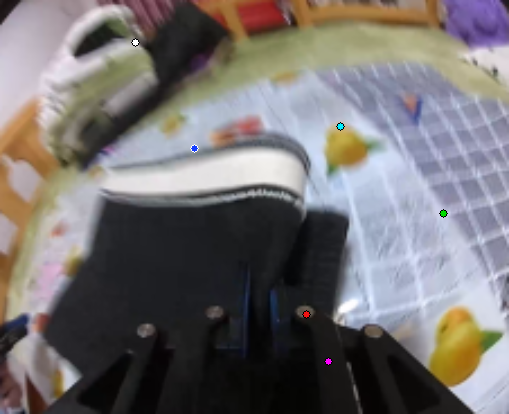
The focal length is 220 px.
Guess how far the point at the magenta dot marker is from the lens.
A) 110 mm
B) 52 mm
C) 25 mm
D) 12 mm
B) 52 mm
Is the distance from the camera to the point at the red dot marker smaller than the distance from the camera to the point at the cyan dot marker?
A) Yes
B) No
A) Yes
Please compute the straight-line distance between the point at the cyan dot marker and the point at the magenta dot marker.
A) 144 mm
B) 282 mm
B) 282 mm
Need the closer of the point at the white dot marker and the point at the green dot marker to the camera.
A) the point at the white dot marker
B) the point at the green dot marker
B) the point at the green dot marker
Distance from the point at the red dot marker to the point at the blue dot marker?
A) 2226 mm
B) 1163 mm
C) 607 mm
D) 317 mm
D) 317 mm
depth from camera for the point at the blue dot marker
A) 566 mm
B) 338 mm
B) 338 mm
